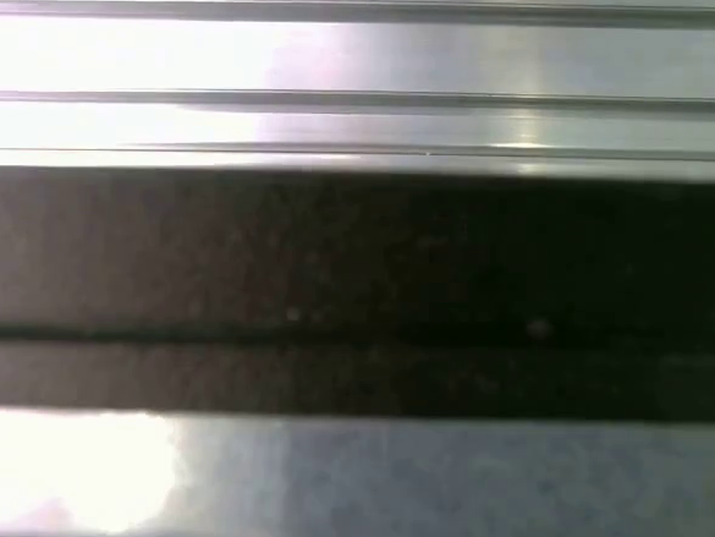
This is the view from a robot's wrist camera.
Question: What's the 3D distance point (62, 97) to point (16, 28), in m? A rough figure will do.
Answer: My estimate is 0.03 m.

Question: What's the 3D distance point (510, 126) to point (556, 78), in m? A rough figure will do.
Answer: My estimate is 0.03 m.

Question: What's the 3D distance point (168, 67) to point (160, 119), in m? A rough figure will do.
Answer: My estimate is 0.02 m.

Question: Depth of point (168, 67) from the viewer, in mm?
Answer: It's roughly 202 mm from the lens.

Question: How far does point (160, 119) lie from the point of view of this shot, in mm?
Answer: The camera is 203 mm from point (160, 119).

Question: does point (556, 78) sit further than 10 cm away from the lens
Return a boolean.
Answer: True

